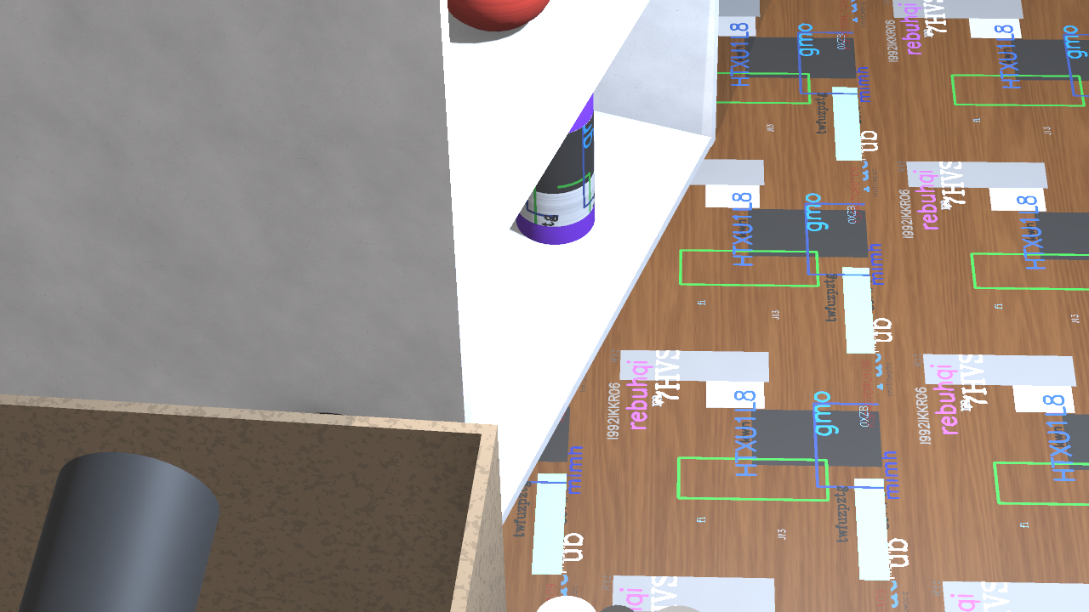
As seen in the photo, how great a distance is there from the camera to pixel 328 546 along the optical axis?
4.361ft

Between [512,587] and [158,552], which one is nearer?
[158,552]

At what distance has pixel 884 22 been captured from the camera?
1.858 meters

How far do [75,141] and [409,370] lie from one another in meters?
0.207

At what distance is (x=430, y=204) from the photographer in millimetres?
1315

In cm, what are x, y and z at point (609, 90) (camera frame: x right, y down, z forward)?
(4.2, -14.0, 176.4)

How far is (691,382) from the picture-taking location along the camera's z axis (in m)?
1.603

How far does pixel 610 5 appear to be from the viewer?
5.026 ft

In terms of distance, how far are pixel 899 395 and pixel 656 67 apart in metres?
0.287

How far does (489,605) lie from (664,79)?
1.817 ft

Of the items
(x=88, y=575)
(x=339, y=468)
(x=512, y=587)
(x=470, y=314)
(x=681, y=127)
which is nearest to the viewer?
(x=88, y=575)

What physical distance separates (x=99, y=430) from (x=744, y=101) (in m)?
0.643

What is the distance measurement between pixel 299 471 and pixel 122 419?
8.8 cm

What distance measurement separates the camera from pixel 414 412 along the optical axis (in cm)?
142.0

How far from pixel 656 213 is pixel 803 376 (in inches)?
6.45

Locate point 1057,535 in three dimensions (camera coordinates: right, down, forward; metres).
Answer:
(0.286, 0.128, 1.507)

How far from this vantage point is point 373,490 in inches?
51.12

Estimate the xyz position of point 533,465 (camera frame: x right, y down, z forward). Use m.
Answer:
(-0.006, 0.091, 1.552)

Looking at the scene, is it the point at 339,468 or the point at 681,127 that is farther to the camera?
the point at 681,127

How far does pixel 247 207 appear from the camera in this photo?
1366 millimetres

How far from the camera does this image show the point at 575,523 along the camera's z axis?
152.1 centimetres

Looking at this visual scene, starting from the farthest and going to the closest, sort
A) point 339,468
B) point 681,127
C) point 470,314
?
point 681,127, point 470,314, point 339,468
